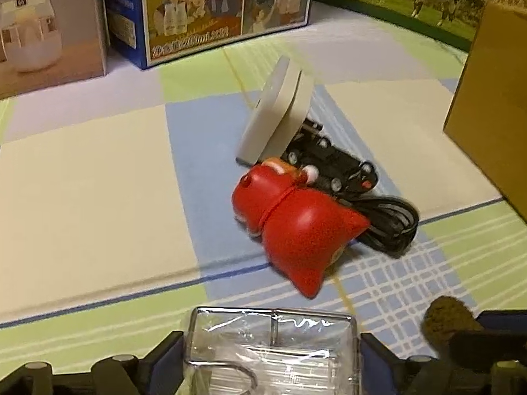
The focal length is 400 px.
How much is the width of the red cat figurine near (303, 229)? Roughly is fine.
42 millimetres or so.
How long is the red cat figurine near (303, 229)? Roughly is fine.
I'd say 65 millimetres.
